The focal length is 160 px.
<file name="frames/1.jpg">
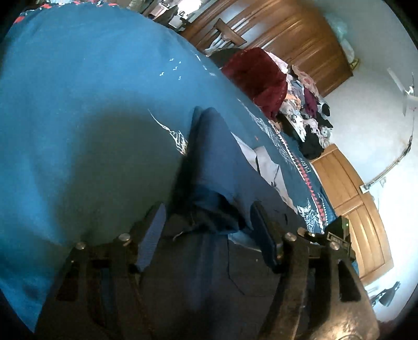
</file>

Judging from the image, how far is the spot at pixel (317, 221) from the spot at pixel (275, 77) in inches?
48.5in.
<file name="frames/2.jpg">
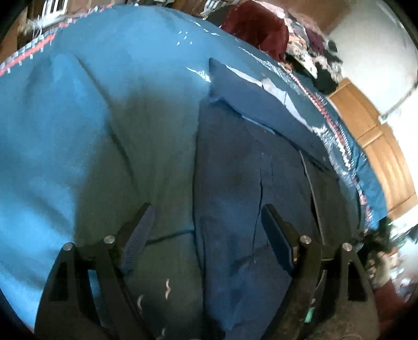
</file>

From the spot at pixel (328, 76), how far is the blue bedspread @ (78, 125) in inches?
74.2in.
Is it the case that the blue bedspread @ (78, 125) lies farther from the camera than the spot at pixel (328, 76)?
No.
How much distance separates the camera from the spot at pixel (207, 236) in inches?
4.7in.
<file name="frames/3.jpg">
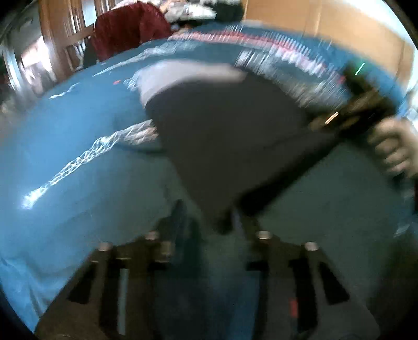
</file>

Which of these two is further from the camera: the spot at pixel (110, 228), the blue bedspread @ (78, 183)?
The blue bedspread @ (78, 183).
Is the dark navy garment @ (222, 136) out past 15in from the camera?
No.
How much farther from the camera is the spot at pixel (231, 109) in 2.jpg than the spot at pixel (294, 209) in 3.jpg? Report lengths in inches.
3.1in.
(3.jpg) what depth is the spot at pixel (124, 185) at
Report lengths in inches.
6.9in.
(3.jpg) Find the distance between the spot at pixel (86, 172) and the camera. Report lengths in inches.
7.3in.
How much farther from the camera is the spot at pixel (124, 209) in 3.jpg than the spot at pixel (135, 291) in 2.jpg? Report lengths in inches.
3.2in.
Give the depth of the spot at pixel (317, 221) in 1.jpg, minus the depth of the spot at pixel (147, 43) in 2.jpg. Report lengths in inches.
14.2in.
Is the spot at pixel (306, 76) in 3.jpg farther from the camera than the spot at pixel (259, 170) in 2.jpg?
Yes.
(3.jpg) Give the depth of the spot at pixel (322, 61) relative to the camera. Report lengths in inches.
16.3in.
